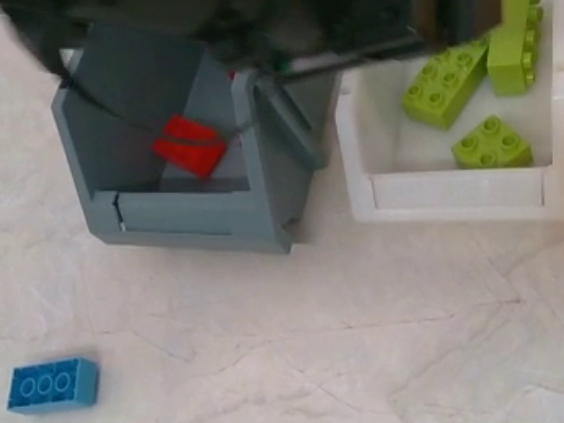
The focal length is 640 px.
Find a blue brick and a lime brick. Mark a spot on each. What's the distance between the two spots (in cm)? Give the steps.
Blue brick: pixel (61, 384), depth ≈ 44.9 cm
Lime brick: pixel (493, 146), depth ≈ 36.8 cm
Difference in the image plane ≈ 31.4 cm
Depth difference = 44.9 - 36.8 = 8.1 cm
Distance = √(difference in the image plane² + depth difference²) = √(31.4² + 8.1²) = 32.4 cm
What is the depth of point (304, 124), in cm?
40.1
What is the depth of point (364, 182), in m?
0.37
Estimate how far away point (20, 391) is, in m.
0.46
